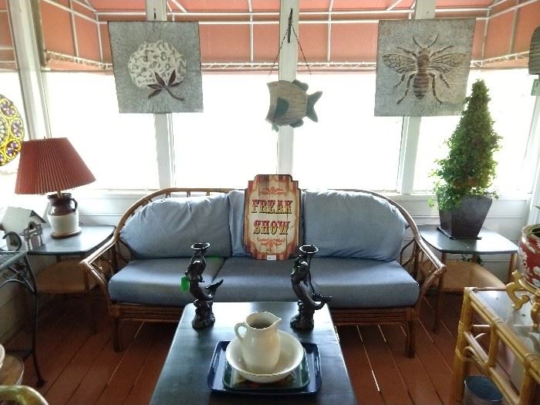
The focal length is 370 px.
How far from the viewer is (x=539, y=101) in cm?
261

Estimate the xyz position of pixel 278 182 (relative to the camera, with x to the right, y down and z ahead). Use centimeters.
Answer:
(6, -13, 238)

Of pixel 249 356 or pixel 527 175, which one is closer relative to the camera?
pixel 249 356

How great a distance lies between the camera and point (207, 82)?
2.61 m

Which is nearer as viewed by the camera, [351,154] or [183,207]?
[183,207]

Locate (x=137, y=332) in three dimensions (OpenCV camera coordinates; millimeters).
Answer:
(-836, 824, 2318)

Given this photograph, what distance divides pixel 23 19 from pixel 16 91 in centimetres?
47

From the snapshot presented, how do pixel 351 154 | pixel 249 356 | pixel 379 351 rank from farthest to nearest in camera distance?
pixel 351 154 > pixel 379 351 > pixel 249 356

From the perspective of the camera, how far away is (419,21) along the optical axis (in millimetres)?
2389

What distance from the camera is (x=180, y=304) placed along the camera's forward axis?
201 cm

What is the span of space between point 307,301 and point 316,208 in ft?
3.16

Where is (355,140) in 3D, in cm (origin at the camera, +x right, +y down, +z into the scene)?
(67, -49, 287)

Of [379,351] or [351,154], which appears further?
[351,154]

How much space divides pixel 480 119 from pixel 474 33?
0.65m

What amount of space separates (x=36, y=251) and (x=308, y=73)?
2062mm

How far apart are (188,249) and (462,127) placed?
187 cm

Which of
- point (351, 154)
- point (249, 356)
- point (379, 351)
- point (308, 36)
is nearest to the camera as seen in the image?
point (249, 356)

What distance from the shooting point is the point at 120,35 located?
7.99 ft

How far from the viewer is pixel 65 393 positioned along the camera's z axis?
6.02ft

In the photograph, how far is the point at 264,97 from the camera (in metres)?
2.64

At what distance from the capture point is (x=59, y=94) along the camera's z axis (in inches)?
106

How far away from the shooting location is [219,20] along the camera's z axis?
253cm

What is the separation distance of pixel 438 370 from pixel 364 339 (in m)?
0.43
